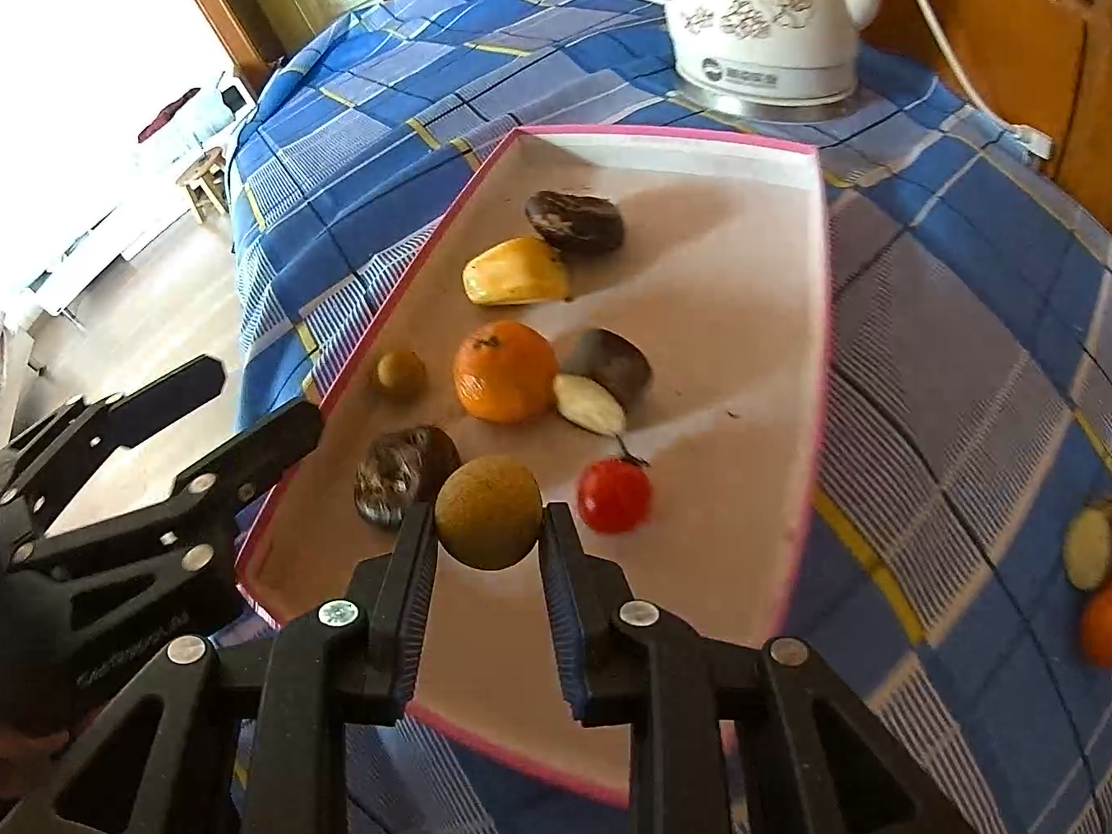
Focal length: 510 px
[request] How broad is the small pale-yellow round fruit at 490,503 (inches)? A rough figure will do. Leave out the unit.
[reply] 1
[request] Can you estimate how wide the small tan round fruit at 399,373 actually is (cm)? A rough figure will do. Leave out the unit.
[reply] 2
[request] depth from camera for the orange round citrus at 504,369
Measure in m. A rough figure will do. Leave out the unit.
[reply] 0.19
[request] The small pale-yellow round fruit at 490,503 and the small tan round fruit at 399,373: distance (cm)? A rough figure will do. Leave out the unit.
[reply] 12
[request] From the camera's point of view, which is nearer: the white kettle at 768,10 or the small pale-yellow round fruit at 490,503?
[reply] small pale-yellow round fruit
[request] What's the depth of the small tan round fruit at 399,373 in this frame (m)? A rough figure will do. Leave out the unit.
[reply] 0.22
